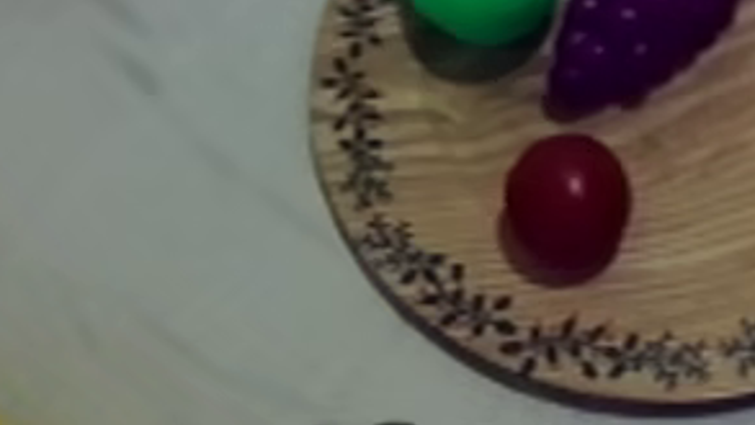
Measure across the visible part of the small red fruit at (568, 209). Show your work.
Actual size ≈ 4.9 cm
Opposite edges: (503, 209), (630, 209)
Size in pixels = 630 - 503 = 127 px
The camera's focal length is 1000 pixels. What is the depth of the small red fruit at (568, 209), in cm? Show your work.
Depth = focal length * actual size / size in pixels = 1000 * 4.9 / 127 = 38.6 cm
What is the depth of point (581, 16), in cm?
40.1
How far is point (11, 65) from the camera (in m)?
0.547
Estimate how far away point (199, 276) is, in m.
0.454
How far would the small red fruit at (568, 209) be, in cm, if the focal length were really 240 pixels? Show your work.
Depth = focal length * actual size / size in pixels = 240 * 4.9 / 127 = 9.3 cm
